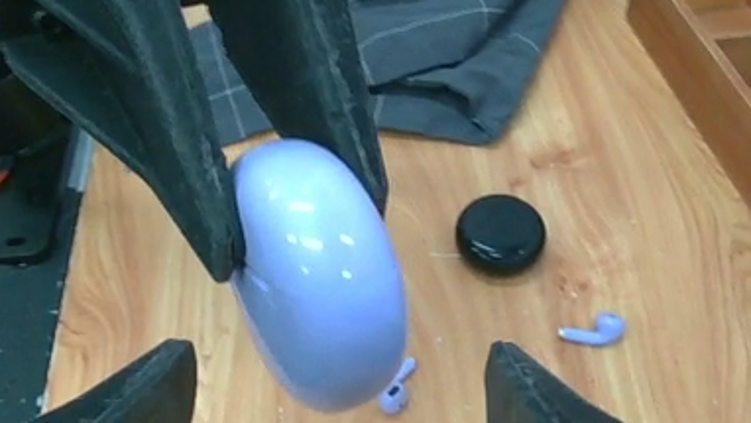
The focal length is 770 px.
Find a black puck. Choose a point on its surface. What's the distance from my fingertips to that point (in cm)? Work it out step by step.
Where the fingertips would meet: at (338, 361), depth ≈ 14.9 cm
Black puck: at (502, 235), depth ≈ 40.7 cm
Forward = object depth − fingertip depth = 40.7 − 14.9 = 25.8 cm
Right of the fingertips ≈ 7.6 cm
Down from the fingertips ≈ -3.3 cm
Total distance = √(forward² + right² + down²) = √(25.8² + 7.6² + (-3.3)²) = 27.1 cm
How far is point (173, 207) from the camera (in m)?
0.14
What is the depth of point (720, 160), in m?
0.45
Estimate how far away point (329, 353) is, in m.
0.12
